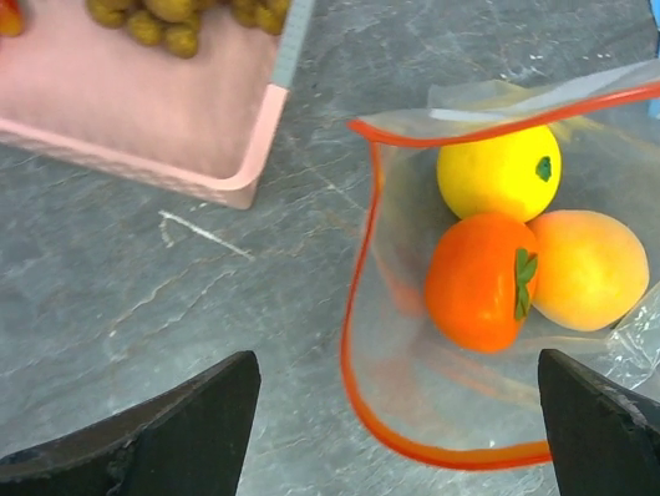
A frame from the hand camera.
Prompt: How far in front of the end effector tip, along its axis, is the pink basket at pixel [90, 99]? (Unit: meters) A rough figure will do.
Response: 0.23 metres

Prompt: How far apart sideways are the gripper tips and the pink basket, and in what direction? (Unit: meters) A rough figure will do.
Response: 0.21 metres left

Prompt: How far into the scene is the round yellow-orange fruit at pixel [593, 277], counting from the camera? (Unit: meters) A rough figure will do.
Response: 0.30 metres

